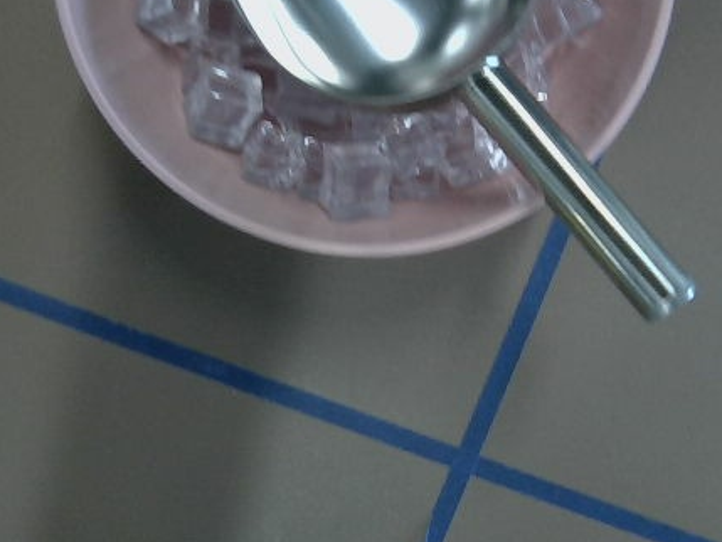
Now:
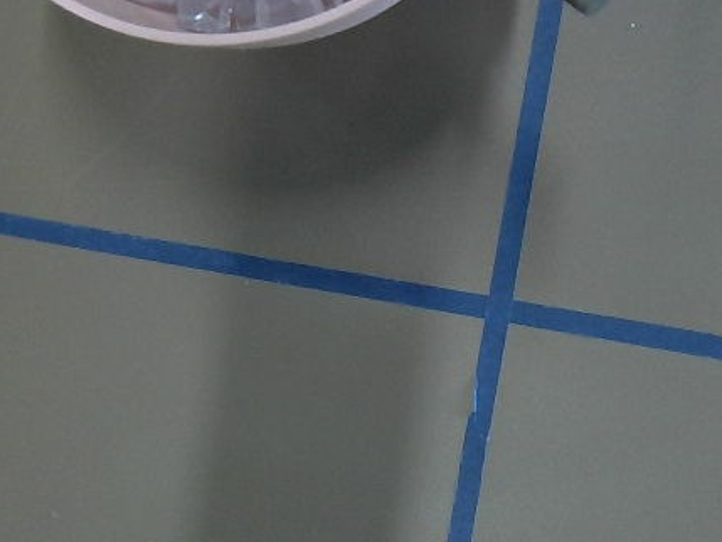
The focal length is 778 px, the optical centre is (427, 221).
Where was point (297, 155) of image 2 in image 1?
[309, 285]
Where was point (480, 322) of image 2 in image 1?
[445, 469]
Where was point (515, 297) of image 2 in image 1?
[482, 453]
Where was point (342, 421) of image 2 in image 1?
[299, 537]
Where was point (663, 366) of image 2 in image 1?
[594, 535]
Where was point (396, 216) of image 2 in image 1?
[390, 360]
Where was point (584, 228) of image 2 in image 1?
[555, 404]
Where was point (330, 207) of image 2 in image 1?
[330, 340]
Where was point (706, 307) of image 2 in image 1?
[640, 491]
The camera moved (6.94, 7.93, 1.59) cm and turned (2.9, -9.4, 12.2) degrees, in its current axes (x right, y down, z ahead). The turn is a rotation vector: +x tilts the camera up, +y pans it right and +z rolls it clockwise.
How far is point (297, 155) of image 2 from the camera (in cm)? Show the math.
In image 1: (309, 285)
Lens distortion: small
With the camera's turn undone = (309, 285) rotated by (-2.9, 9.4, -12.2) degrees = (457, 334)
Disparity in y = 334 - 155 = 179 px
Pixels from centre = 334 - 221 = 113 px
Depth = (focal length * move down - pixels from centre * move ahead) / disparity = (778 * 7.93 - 113 * 1.59) / 179 = (6169.54 - 179.67) / 179 = 5989.87 / 179 = 33.5 cm
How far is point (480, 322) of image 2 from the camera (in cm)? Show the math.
In image 1: (445, 469)
Lens distortion: small
With the camera's turn undone = (445, 469) rotated by (-2.9, 9.4, -12.2) degrees = (634, 496)
Disparity in y = 496 - 322 = 174 px
Pixels from centre = 496 - 221 = 275 px
Depth = (focal length * move down - pixels from centre * move ahead) / disparity = (778 * 7.93 - 275 * 1.59) / 174 = (6169.54 - 437.25) / 174 = 5732.29 / 174 = 32.9 cm
